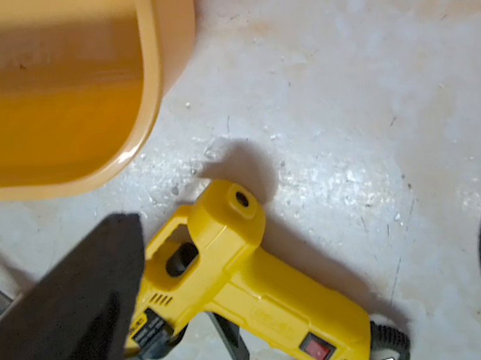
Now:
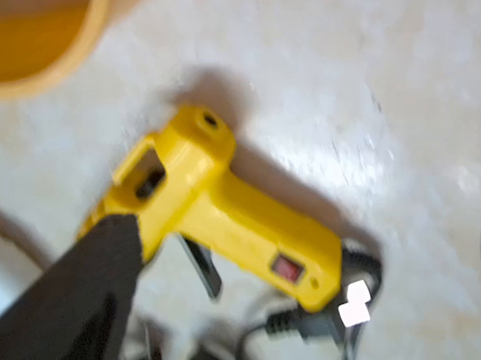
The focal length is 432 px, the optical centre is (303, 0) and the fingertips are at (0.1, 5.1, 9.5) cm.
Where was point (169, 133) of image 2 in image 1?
[202, 213]
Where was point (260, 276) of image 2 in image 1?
[289, 353]
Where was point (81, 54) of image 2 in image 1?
[127, 154]
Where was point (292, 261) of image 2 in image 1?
[322, 341]
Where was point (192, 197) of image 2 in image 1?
[224, 278]
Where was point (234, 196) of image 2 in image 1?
[265, 274]
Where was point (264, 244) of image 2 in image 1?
[294, 323]
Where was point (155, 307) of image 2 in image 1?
out of view
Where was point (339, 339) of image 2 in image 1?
out of view
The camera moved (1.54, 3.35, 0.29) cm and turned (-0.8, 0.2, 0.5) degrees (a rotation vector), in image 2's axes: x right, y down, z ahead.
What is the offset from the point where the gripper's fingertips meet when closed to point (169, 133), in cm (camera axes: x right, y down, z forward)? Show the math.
Match in image 1: (202, 213)
Lens distortion: small, but non-square pixels can throw off triangulation
Depth by eye: about 20.1 cm
Right of the camera: about -6.2 cm
Down from the camera: about 5.8 cm
Offset = (right, down, depth) - fingertips = (-6.2, 5.8, 20.1) - (0.1, 5.1, 9.5) = (-6.3, 0.7, 10.6) cm
If I closed now, would that point be between the fingertips? no
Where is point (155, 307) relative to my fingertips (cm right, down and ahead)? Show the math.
Match in image 1: out of view, so can't triangulate
Depth by eye: about 25.2 cm
Right of the camera: about -8.7 cm
Down from the camera: about 16.7 cm
Offset = (right, down, depth) - fingertips = (-8.7, 16.7, 25.2) - (0.1, 5.1, 9.5) = (-8.8, 11.6, 15.7) cm
If I closed now, would that point be between the fingertips? no
